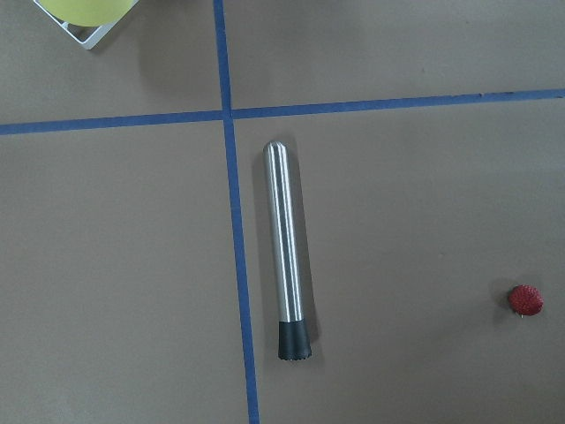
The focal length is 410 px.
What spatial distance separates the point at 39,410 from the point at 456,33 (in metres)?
0.560

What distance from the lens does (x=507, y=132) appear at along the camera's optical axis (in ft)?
1.420

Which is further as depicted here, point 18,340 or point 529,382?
point 529,382

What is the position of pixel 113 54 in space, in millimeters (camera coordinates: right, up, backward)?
(-165, 156, -400)

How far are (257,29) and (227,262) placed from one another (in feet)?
0.772

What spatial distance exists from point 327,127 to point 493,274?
231 mm

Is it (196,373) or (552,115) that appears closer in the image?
(196,373)

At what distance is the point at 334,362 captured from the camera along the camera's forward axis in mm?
410

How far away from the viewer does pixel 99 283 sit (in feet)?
1.289

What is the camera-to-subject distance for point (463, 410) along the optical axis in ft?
1.379

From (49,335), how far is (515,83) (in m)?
0.534

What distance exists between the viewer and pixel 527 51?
43.7 cm

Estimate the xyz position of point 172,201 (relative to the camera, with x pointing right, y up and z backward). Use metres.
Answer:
(-0.108, 0.012, -0.401)

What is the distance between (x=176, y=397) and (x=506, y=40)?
1.636 feet

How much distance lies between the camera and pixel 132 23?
0.402 metres

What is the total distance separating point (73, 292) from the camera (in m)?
0.390

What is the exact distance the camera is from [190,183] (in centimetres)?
40.3

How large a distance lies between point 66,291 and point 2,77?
214 mm

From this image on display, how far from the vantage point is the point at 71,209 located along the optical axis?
0.393 m

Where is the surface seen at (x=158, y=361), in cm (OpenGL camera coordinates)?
(-12.0, -14.2, -39.5)

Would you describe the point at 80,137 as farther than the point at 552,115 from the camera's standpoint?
No
